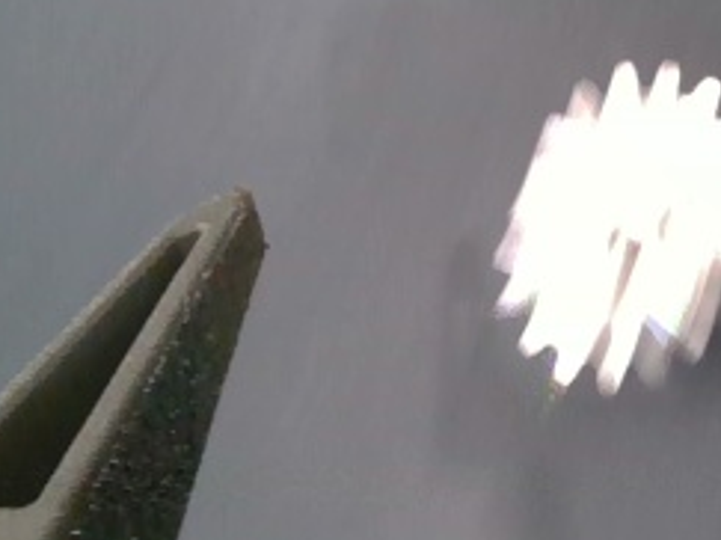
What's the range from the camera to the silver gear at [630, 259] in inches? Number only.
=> 8.2
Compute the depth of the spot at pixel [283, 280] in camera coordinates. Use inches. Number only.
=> 10.0
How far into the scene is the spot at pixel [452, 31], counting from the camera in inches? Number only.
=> 9.3
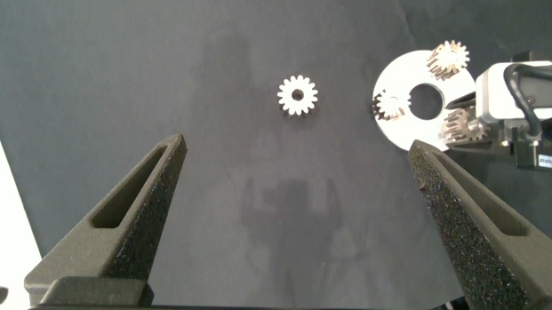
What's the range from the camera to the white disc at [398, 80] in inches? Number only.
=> 15.5
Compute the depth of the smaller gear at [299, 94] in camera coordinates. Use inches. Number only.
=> 15.4
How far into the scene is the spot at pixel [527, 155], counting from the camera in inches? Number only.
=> 9.6
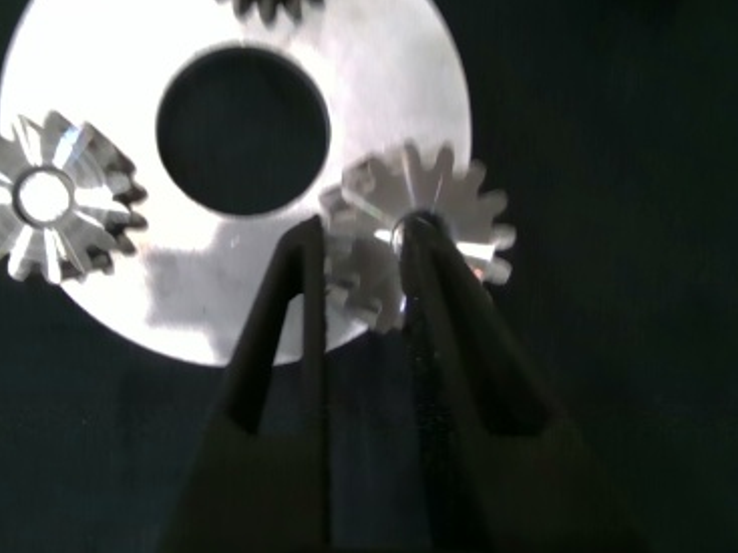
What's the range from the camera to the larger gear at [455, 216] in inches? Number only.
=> 5.6
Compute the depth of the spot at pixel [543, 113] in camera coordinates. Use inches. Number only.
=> 8.6
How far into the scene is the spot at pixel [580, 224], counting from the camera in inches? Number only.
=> 8.8
